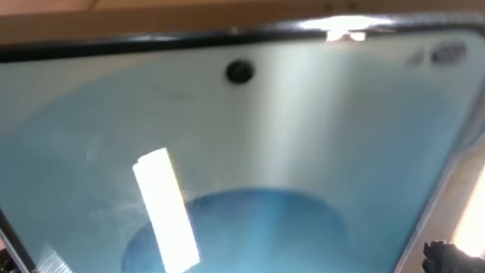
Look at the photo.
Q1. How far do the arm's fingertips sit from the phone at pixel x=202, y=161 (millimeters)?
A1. 36mm.

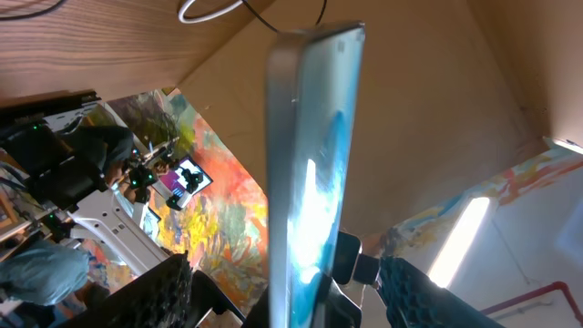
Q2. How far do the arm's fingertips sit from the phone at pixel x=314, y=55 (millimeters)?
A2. 65mm.

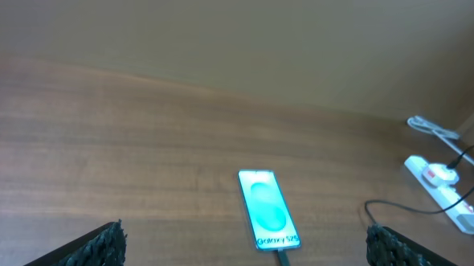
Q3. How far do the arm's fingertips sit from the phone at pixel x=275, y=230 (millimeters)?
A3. 302mm.

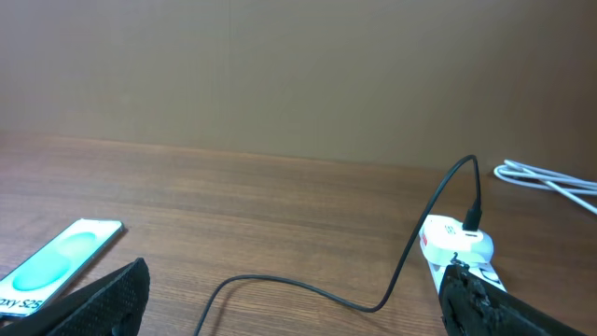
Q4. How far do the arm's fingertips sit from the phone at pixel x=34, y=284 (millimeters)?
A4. 352mm.

